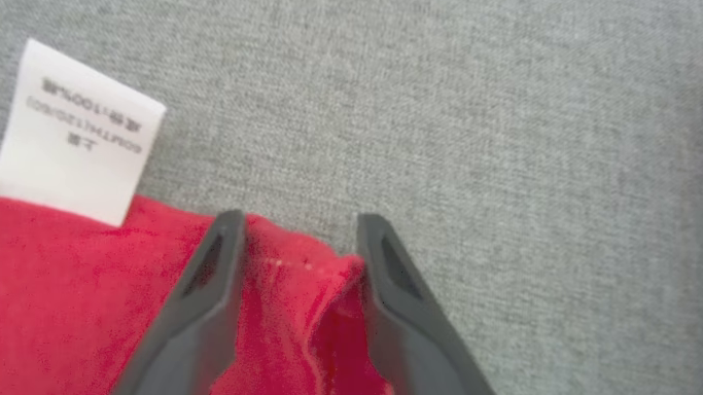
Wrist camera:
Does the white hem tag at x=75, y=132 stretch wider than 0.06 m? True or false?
false

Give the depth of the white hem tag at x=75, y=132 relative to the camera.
The camera is 3.7 in from the white hem tag at x=75, y=132.

